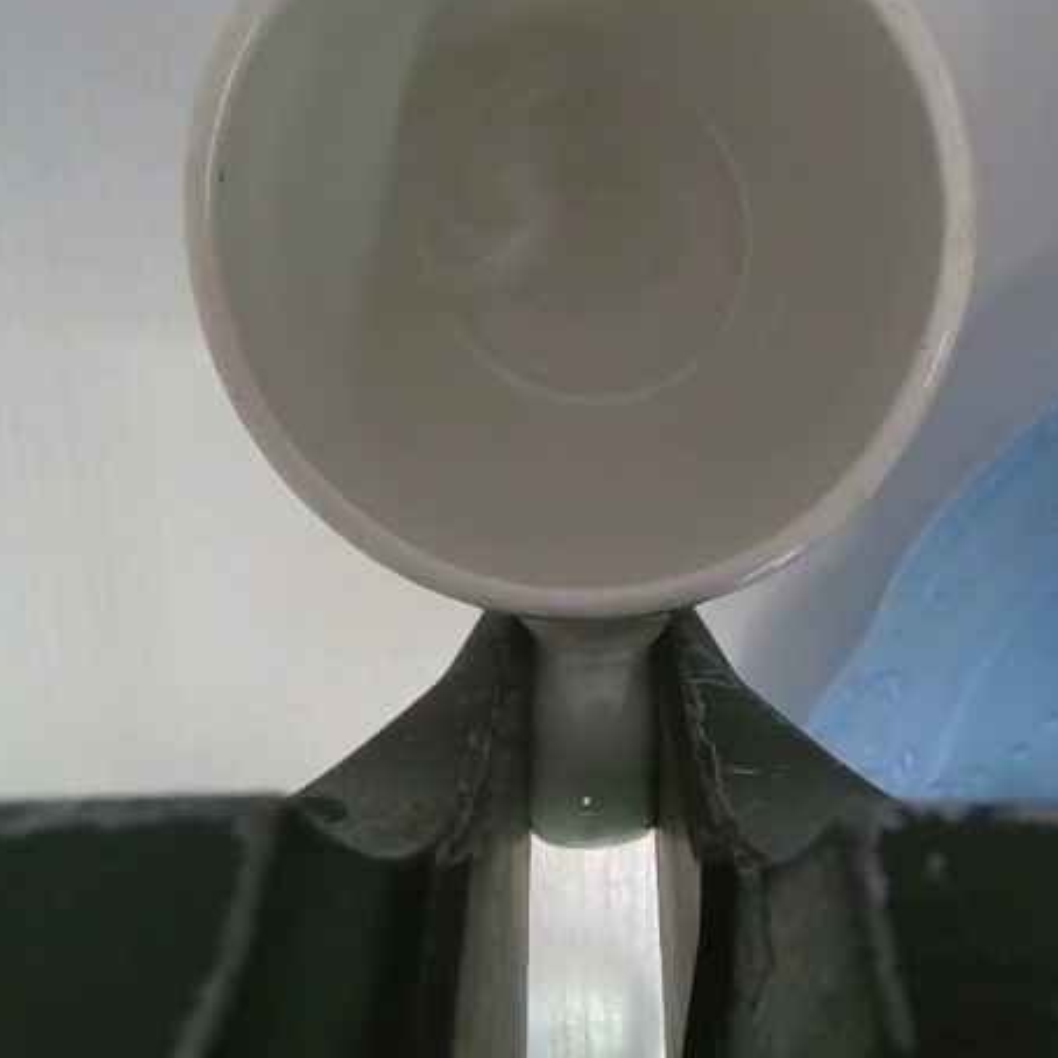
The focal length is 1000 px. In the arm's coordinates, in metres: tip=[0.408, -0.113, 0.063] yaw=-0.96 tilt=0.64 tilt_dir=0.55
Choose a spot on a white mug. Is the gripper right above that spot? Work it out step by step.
White mug: pixel (579, 182)
Going straight down, the gripper lands at: (597, 620)
Error right in the image ≈ -0.002 m
Error up in the image ≈ 0.062 m
Image right, in the arm's axes = (cos(yaw), sin(yaw)) = (cos(-0.96), sin(-0.96)) = (0.574, -0.819)
Image up, in the arm's axes = (-sin(yaw), cos(yaw)) = (0.819, 0.574)
Move = error right × image right + error up × image up = -0.002 × (0.574, -0.819) + 0.062 × (0.819, 0.574) = (0.050, 0.037) m
New position = tip + move = (0.408, -0.113) + (0.050, 0.037) = (0.458, -0.076) m
Length of the move = √(0.050² + 0.037²) = 0.062 m
Lined up (within 0.02 m)? 0.062 ≥ 0.02, so no
